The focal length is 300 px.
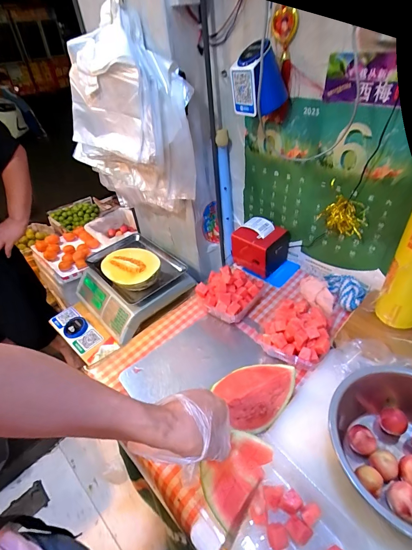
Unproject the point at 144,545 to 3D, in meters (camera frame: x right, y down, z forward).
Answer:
(-0.218, 0.959, 1.076)

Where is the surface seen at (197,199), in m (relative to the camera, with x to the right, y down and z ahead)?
(-0.028, -0.251, 1.015)

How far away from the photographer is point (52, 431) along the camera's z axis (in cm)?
30.8

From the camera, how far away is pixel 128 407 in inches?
13.05

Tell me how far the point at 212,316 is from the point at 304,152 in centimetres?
47.0

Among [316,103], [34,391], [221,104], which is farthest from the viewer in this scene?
[221,104]

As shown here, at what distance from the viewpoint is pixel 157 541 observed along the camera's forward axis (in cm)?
106.0

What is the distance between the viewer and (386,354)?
567 mm

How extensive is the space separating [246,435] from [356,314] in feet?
1.400

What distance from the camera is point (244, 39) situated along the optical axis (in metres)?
0.668

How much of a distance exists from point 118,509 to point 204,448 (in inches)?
46.09

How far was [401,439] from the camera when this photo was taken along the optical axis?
539 mm

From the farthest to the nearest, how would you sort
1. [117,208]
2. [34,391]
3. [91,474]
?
[117,208] > [91,474] > [34,391]

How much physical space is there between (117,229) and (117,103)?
1.223m

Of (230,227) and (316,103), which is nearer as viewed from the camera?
(316,103)

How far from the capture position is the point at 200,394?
399 millimetres

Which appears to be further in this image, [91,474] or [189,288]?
[91,474]

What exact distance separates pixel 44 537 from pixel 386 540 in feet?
1.699

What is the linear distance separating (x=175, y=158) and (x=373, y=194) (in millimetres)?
488

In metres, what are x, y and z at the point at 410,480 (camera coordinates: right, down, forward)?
(0.305, 0.306, 0.454)

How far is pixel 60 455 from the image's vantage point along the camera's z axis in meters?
1.379

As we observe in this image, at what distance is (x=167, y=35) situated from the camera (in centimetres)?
68.5

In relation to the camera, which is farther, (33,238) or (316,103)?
(33,238)
